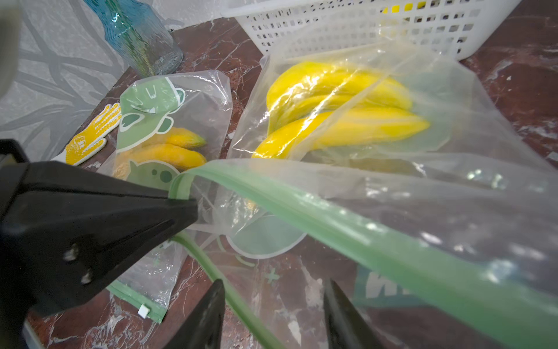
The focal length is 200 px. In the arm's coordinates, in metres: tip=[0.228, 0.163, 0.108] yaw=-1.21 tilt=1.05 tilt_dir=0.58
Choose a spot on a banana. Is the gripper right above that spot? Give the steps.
Banana: at (311, 79)
Spot straight below the gripper: (314, 295)
Error right in the picture ≈ 0.029 m
Error up in the picture ≈ 0.184 m
Picture right, in the arm's axes = (cos(yaw), sin(yaw)) = (cos(-1.21), sin(-1.21)) = (0.353, -0.936)
Picture up, in the arm's axes = (-sin(yaw), cos(yaw)) = (0.936, 0.353)
Move = error right × picture right + error up × picture up = 0.029 × (0.353, -0.936) + 0.184 × (0.936, 0.353) = (0.182, 0.038) m
New position = tip + move = (0.228, 0.163) + (0.182, 0.038) = (0.410, 0.201) m
Distance to move = √(0.182² + 0.038²) = 0.186 m
Lined up (within 0.02 m)? 0.186 ≥ 0.02, so no
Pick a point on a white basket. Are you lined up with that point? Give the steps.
White basket: at (456, 24)
Spot straight below the gripper: (314, 295)
Error right in the picture ≈ 0.169 m
Error up in the picture ≈ 0.210 m
Picture right, in the arm's axes = (cos(yaw), sin(yaw)) = (cos(-1.21), sin(-1.21)) = (0.353, -0.936)
Picture up, in the arm's axes = (-sin(yaw), cos(yaw)) = (0.936, 0.353)
Move = error right × picture right + error up × picture up = 0.169 × (0.353, -0.936) + 0.210 × (0.936, 0.353) = (0.256, -0.084) m
New position = tip + move = (0.228, 0.163) + (0.256, -0.084) = (0.484, 0.079) m
Distance to move = √(0.256² + (-0.084)²) = 0.269 m
Lined up (within 0.02 m)? 0.269 ≥ 0.02, so no
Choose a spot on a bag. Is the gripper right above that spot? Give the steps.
Bag: at (177, 108)
Spot straight below the gripper: (314, 295)
Error right in the picture ≈ -0.172 m
Error up in the picture ≈ 0.230 m
Picture right, in the arm's axes = (cos(yaw), sin(yaw)) = (cos(-1.21), sin(-1.21)) = (0.353, -0.936)
Picture up, in the arm's axes = (-sin(yaw), cos(yaw)) = (0.936, 0.353)
Move = error right × picture right + error up × picture up = -0.172 × (0.353, -0.936) + 0.230 × (0.936, 0.353) = (0.155, 0.242) m
New position = tip + move = (0.228, 0.163) + (0.155, 0.242) = (0.383, 0.405) m
Distance to move = √(0.155² + 0.242²) = 0.287 m
Lined up (within 0.02 m)? 0.287 ≥ 0.02, so no
